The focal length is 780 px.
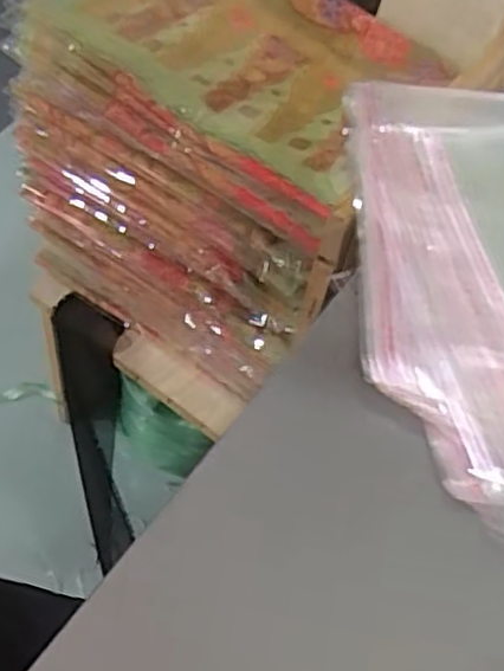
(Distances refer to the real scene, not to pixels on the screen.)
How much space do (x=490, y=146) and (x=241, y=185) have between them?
0.19 meters

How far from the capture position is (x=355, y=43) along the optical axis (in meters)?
0.74

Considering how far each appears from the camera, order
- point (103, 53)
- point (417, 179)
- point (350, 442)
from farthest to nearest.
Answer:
1. point (103, 53)
2. point (417, 179)
3. point (350, 442)

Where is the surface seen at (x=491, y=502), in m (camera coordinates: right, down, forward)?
(0.122, 0.085, 0.407)

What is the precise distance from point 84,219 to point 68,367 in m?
0.22

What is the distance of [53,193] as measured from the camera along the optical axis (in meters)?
0.78

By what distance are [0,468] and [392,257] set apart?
82.8cm

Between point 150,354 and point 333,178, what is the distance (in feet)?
1.13

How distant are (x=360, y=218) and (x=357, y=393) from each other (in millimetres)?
121

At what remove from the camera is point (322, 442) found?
434 millimetres

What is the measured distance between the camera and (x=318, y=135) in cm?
67.9

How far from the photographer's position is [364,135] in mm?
546

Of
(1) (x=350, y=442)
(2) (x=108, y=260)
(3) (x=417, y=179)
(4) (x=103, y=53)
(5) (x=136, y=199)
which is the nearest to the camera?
(1) (x=350, y=442)

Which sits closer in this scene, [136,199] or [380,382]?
[380,382]

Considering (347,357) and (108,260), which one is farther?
(108,260)

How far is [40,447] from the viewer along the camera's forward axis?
1.13 m

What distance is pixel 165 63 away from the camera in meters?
0.67

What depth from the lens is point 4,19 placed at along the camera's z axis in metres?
0.66

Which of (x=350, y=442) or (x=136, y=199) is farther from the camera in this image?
(x=136, y=199)

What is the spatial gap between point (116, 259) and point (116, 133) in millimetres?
185

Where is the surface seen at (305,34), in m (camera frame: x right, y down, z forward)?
(0.050, -0.282, 0.736)

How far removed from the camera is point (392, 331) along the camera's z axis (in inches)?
18.07

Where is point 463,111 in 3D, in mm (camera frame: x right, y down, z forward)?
(150, -160, 571)
